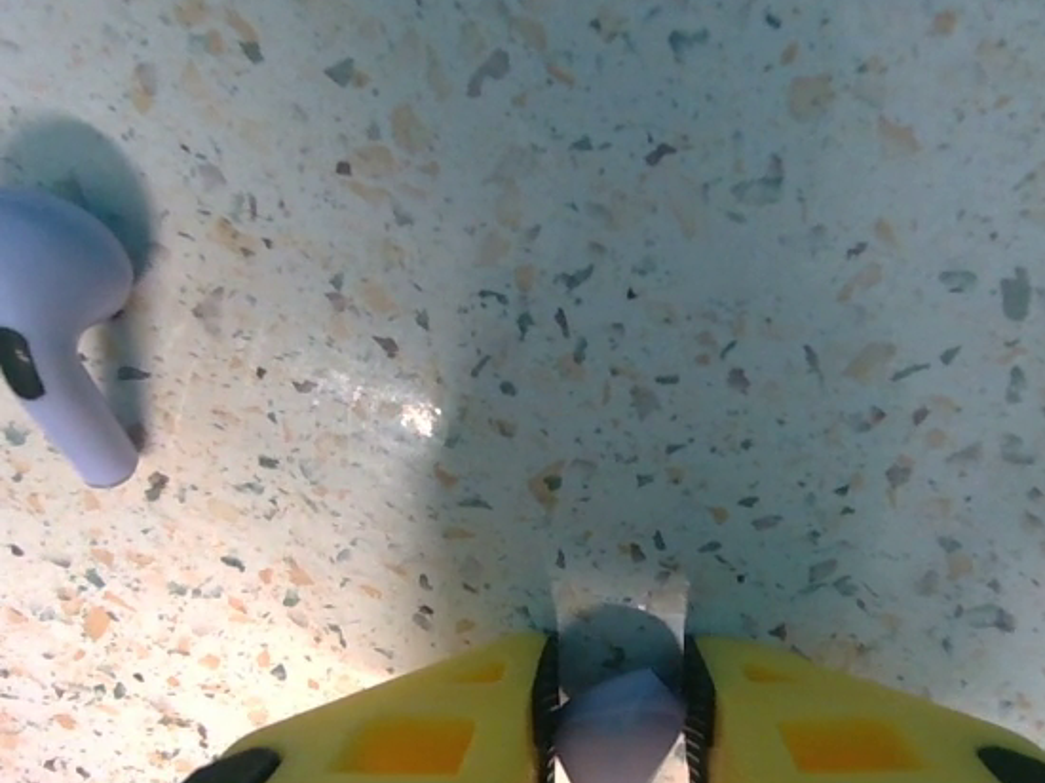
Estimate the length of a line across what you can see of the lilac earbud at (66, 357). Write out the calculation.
True size ≈ 2.7 cm
Edges: (62, 200), (70, 462)
Size in the image = √((70 − 62)² + (462 − 200)²) = 262 px
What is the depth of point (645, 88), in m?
0.07
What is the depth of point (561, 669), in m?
0.09
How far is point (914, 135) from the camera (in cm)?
6.7
